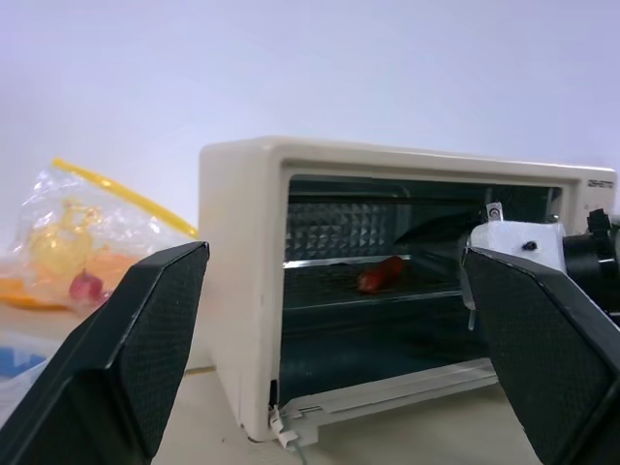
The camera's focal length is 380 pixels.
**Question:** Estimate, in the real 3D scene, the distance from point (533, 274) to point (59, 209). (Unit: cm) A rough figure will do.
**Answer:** 50 centimeters

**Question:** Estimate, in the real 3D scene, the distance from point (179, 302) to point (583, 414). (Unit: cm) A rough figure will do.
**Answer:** 8 centimeters

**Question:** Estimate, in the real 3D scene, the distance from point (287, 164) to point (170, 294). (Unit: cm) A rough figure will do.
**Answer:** 14 centimeters

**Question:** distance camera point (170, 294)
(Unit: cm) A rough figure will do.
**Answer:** 8 centimeters

